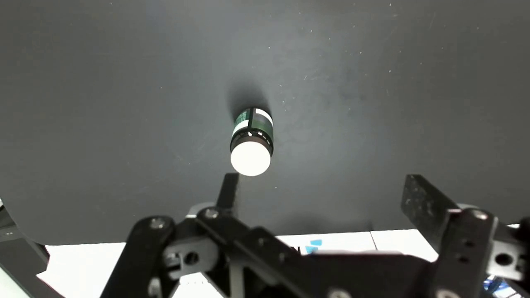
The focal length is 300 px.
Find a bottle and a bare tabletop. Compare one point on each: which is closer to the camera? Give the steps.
Bottle: at (262, 124), depth ≈ 44.9 cm
Bare tabletop: at (124, 104), depth ≈ 49.9 cm
Comparison: 44.9 < 49.9
Closer to the camera: bottle
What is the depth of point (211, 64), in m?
0.466
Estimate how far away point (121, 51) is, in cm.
45.6
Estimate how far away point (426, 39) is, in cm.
44.6
